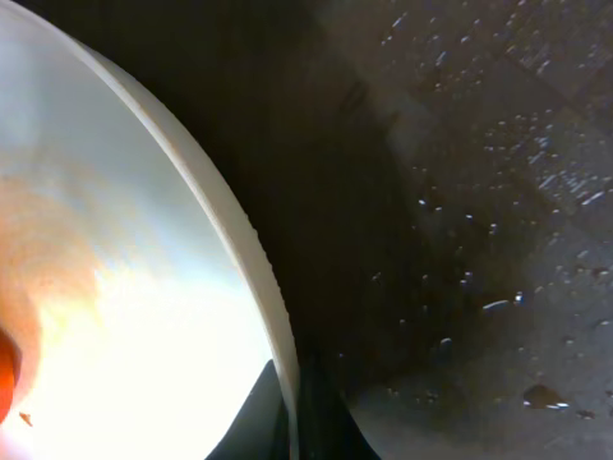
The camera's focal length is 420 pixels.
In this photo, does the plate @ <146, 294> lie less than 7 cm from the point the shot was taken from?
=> Nope
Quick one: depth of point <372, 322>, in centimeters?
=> It's roughly 9.5 cm from the lens.
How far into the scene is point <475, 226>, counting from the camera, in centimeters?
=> I'd say 8.1 cm.
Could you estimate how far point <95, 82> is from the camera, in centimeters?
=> Estimated at 10.1 cm.
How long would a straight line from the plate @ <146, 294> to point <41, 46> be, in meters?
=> I get 0.070 m.
